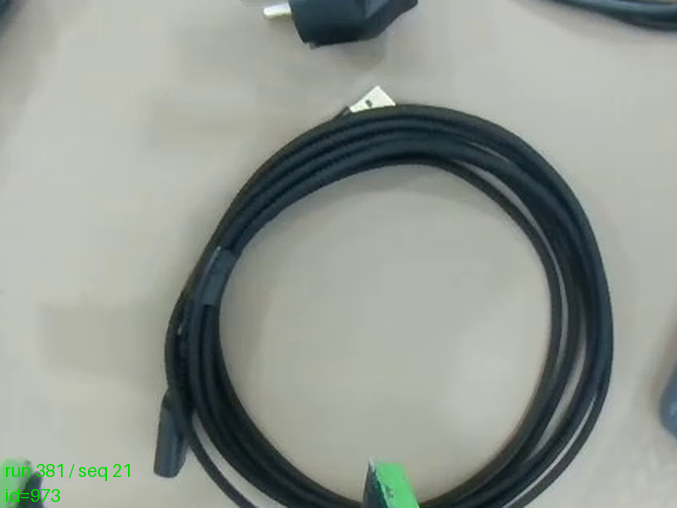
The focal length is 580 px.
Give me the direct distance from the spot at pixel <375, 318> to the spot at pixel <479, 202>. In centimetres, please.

around 5.8 centimetres

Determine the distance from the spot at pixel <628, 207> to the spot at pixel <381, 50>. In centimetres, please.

around 10.3 centimetres

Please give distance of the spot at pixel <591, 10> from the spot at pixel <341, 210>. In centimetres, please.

around 11.5 centimetres

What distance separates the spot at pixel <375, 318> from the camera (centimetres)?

around 22.0 centimetres

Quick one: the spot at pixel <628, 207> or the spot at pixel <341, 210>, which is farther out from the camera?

the spot at pixel <341, 210>

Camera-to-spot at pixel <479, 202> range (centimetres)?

around 20.1 centimetres

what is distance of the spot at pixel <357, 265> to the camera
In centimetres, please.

around 21.8 centimetres

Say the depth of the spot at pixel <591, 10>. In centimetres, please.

around 17.5 centimetres

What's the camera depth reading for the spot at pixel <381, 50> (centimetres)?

around 20.4 centimetres

